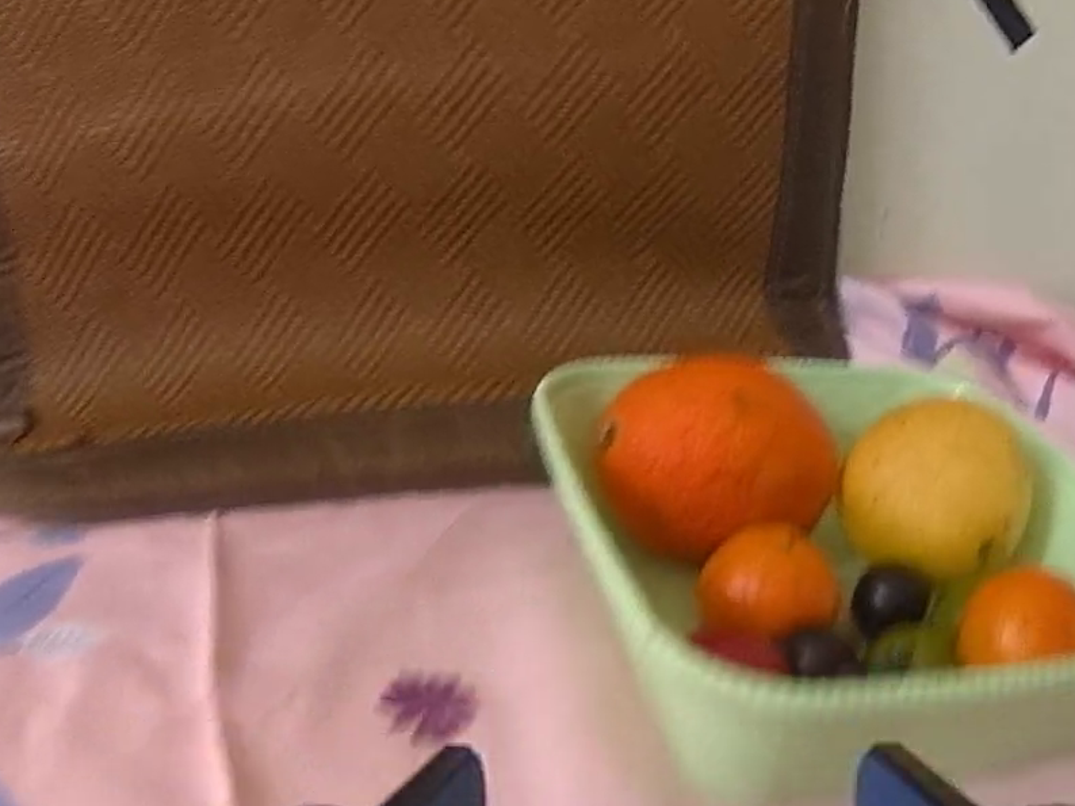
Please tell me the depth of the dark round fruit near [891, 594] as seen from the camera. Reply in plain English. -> That's 28.6 cm.
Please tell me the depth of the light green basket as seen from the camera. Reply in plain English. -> That's 21.5 cm.
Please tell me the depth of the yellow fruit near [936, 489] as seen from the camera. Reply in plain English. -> That's 29.3 cm.
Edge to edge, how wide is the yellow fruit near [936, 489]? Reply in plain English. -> Roughly 5.9 cm.
